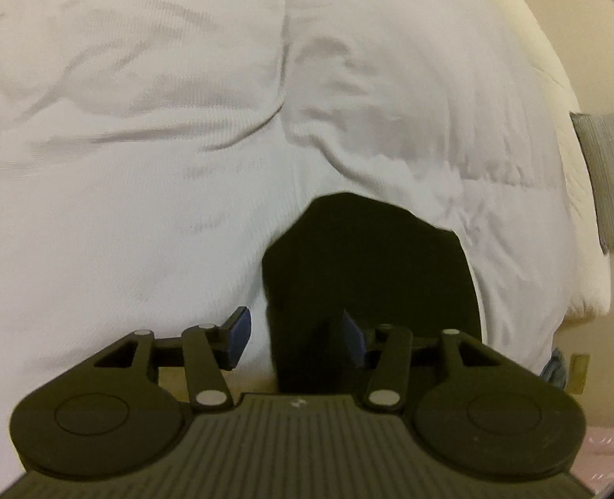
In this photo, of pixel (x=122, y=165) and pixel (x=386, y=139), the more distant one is pixel (x=386, y=139).
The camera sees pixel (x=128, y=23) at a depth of 153 millimeters.
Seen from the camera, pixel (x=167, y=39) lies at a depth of 172 millimeters.
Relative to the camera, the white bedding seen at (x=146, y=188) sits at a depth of 166 millimeters.
